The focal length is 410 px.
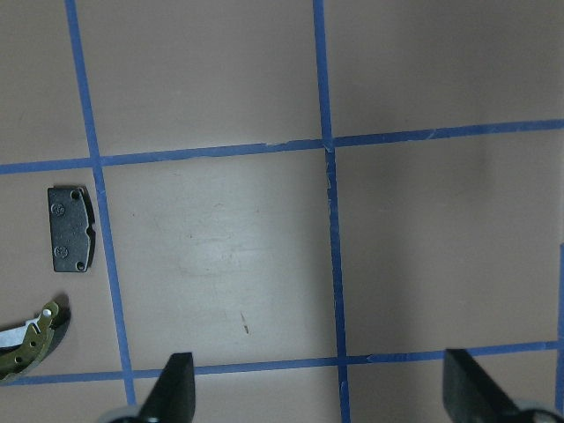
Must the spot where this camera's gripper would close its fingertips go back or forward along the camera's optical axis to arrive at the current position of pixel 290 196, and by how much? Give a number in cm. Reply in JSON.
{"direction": "forward", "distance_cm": 26.6}

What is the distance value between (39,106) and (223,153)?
19.3 centimetres

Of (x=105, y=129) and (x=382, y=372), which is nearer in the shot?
(x=105, y=129)

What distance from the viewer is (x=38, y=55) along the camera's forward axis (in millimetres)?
407

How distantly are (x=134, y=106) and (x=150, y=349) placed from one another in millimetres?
265

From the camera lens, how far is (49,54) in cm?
40.7

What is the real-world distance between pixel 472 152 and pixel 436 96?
68 mm

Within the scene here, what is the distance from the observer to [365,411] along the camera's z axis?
466 millimetres

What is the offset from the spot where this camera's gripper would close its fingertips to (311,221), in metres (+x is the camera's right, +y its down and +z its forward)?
(0.016, -0.049, 0.271)

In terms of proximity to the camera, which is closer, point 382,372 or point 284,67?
point 284,67

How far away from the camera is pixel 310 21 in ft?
1.306

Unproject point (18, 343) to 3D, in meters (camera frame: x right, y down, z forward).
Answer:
(-0.289, 0.142, 0.444)

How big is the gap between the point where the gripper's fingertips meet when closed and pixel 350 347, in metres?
0.313

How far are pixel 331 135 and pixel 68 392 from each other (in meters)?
0.415

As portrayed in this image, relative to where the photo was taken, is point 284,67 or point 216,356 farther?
point 216,356

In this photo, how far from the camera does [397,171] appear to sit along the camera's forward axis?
0.420 meters

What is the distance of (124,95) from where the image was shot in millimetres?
413

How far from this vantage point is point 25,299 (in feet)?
1.476

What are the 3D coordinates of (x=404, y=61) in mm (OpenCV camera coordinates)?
(119, -150, 403)

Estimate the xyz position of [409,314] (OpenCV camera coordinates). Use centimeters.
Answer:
(13.6, 11.0, 44.6)

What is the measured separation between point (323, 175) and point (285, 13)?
0.533 feet

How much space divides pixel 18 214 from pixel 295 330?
0.323 metres

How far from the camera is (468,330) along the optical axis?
0.447 m

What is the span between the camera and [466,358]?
13.6 centimetres

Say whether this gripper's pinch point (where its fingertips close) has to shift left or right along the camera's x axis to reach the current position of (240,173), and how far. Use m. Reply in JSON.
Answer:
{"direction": "left", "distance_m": 0.058}
